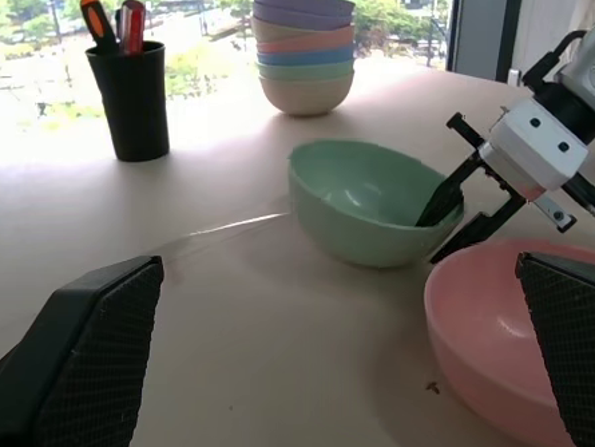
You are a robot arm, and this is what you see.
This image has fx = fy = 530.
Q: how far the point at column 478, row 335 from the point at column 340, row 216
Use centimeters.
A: Approximately 10.9 centimetres
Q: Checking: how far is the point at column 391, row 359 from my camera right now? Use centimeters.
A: Approximately 29.6 centimetres
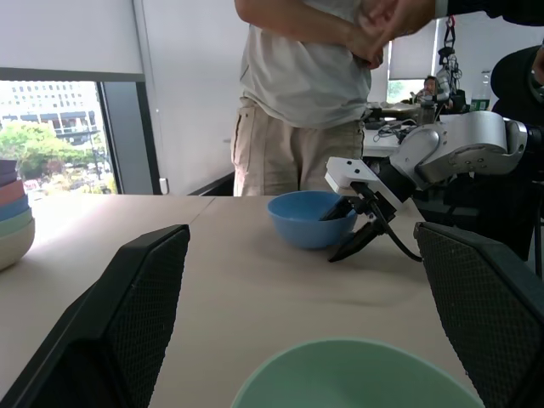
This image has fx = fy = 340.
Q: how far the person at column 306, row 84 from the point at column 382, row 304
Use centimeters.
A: Approximately 58.9 centimetres
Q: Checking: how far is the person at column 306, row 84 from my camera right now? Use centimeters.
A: Approximately 78.1 centimetres
